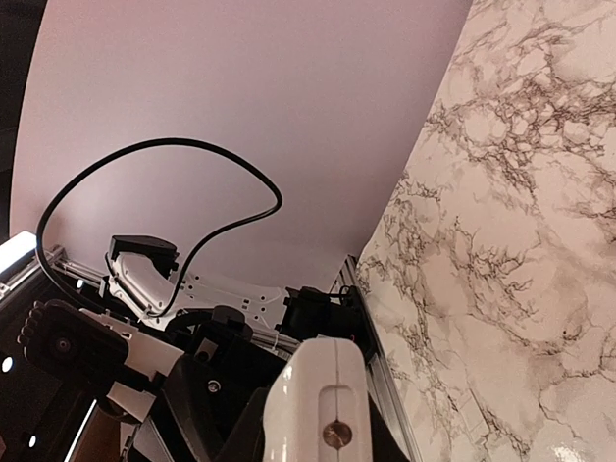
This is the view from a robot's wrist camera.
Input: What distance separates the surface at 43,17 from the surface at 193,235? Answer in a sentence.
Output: It comes to 67.7 cm.
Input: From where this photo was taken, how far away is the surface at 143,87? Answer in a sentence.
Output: It's about 61.5 cm away.
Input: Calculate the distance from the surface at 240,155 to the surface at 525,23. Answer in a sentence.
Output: It's about 58.1 cm.
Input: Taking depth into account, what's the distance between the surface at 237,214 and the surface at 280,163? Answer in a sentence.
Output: My estimate is 14.8 cm.
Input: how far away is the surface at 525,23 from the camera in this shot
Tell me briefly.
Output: Around 35.2 cm.
